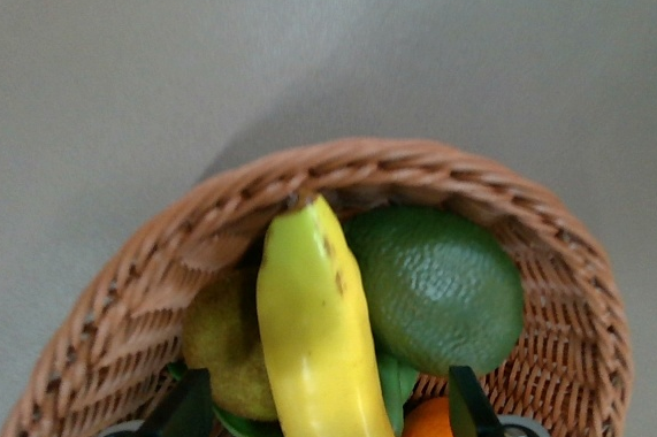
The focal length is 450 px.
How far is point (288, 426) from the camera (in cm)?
15.3
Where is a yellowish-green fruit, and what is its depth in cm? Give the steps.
Pixel: (226, 340)
Edge pixels: (216, 283), (232, 413)
Size in the image = sqrt((232 - 216)^2 + (413 - 283)^2) = 131 px
Actual size: about 5.3 cm
Distance from the camera = focal length * actual size / size in the image = 450 * 5.3 / 131 = 18.2 cm
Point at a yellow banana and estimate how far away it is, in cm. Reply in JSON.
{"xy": [329, 365], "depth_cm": 14.6}
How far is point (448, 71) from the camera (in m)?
0.224
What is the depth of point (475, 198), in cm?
16.2
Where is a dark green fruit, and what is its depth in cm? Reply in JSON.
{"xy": [437, 284], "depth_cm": 16.4}
